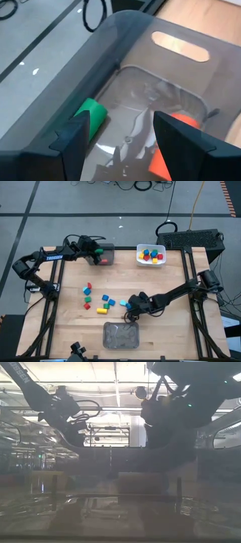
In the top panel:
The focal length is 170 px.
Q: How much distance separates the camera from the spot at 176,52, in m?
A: 0.234 m
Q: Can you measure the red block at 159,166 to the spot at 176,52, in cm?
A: 15.3 cm
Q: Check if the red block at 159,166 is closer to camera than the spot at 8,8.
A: yes
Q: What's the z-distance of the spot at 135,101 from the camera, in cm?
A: 20.7 cm
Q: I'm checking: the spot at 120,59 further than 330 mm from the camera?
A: no
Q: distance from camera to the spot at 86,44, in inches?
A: 6.0 in
